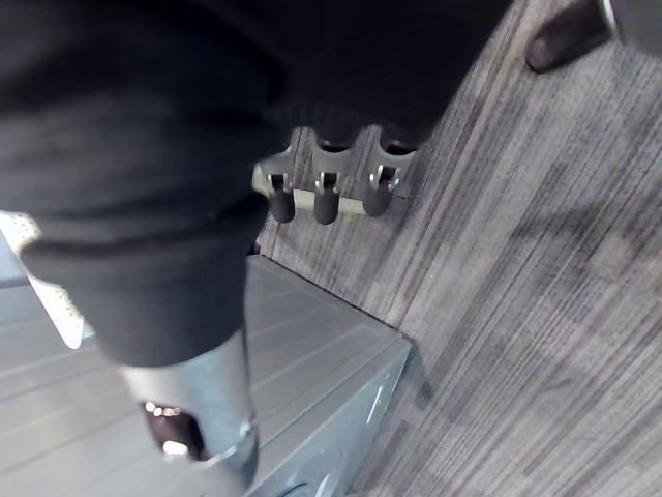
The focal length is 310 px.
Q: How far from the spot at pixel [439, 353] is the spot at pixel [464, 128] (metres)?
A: About 0.457 m, straight-line.
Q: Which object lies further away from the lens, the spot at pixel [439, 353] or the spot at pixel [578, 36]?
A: The spot at pixel [439, 353].
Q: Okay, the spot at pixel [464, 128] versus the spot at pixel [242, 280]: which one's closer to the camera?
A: Should be the spot at pixel [242, 280].
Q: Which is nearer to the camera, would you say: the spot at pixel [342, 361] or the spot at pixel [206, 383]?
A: Closer: the spot at pixel [206, 383]
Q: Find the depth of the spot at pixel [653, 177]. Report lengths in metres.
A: The depth is 0.440 m.
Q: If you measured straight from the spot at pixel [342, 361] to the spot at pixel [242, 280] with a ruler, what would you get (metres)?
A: Straight line: 0.490 m.
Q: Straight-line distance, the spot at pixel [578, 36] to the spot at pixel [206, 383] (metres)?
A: About 0.632 m apart.
